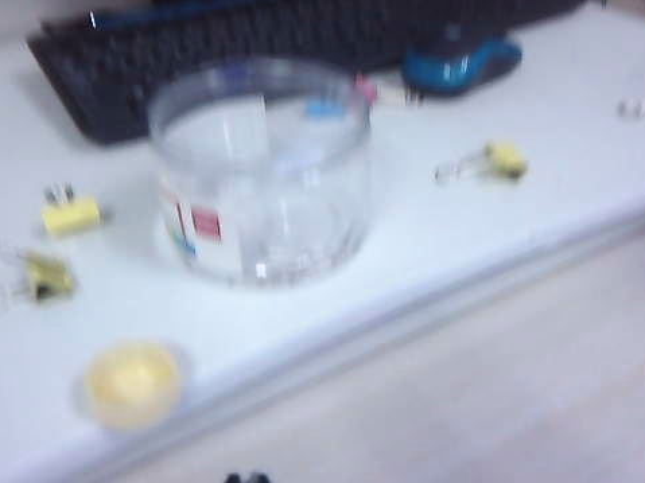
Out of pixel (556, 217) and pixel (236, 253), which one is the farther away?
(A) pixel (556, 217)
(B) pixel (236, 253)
A
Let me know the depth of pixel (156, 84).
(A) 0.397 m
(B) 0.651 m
A
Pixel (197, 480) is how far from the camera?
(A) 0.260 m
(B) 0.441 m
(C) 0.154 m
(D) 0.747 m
A
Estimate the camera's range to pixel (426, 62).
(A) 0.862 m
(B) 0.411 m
B
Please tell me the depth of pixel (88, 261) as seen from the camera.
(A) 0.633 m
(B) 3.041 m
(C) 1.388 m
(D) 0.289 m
D
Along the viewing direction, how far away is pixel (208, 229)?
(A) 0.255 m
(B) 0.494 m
A
